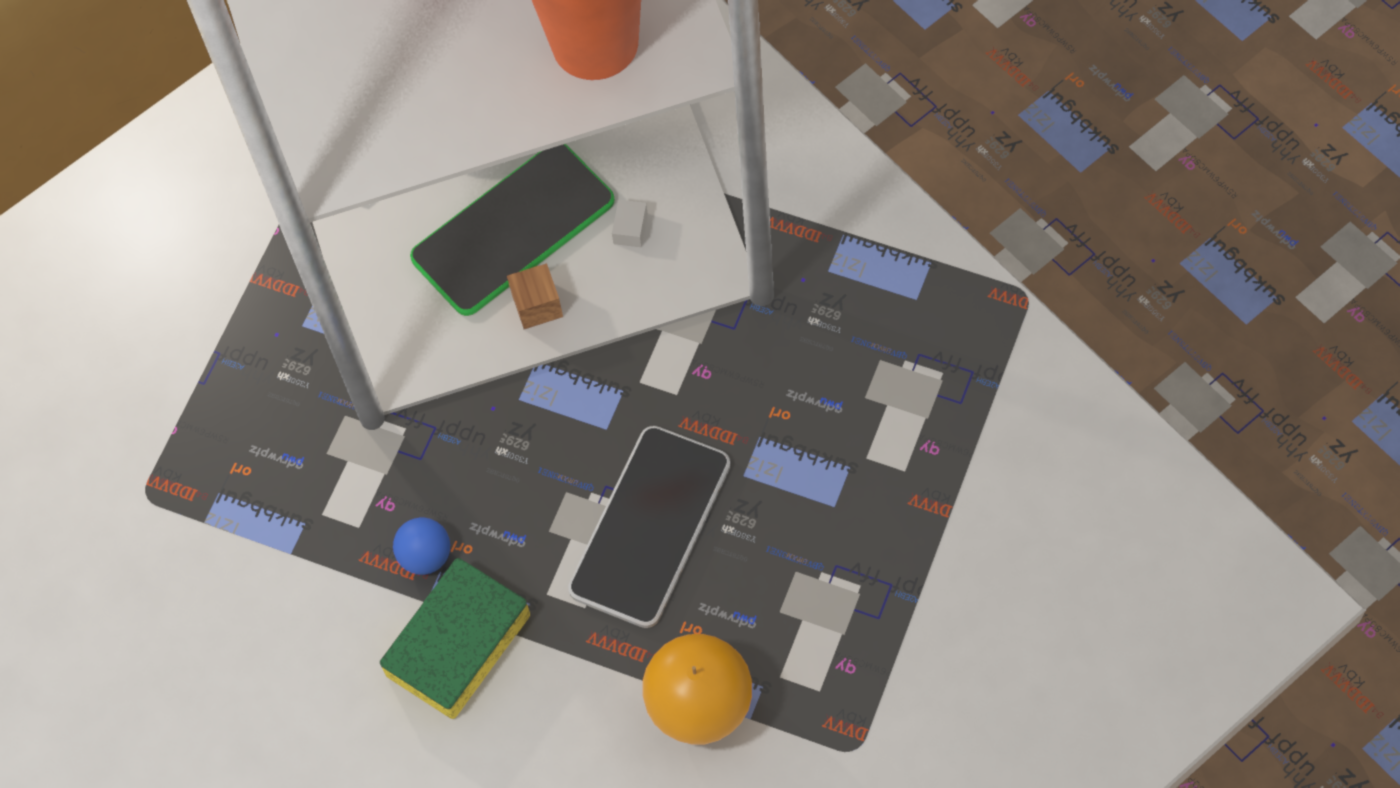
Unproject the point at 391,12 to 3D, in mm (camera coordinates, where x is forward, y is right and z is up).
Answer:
(1685, -200, 247)

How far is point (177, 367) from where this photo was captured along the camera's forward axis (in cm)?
191.9

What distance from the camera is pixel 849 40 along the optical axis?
2.769 m

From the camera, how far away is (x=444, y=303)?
192.3cm

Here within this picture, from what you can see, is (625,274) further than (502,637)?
Yes

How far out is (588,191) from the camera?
1.948 metres

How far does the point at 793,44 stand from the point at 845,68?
63 mm

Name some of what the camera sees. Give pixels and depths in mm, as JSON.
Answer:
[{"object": "phone", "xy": [511, 228], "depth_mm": 1938}, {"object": "ball", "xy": [421, 546], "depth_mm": 1807}]

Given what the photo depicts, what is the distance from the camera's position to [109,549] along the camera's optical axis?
1.860 m

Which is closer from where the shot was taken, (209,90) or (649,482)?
(649,482)

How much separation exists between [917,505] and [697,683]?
0.741 ft

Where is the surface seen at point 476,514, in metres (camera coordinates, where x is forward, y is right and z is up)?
(1.857, -0.159, -0.086)

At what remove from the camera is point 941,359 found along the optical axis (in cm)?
189.0

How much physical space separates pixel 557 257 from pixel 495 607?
0.941ft

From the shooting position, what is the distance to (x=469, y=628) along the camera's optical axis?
1.791 meters

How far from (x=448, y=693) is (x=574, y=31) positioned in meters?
0.471

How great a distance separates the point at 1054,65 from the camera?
2743 millimetres
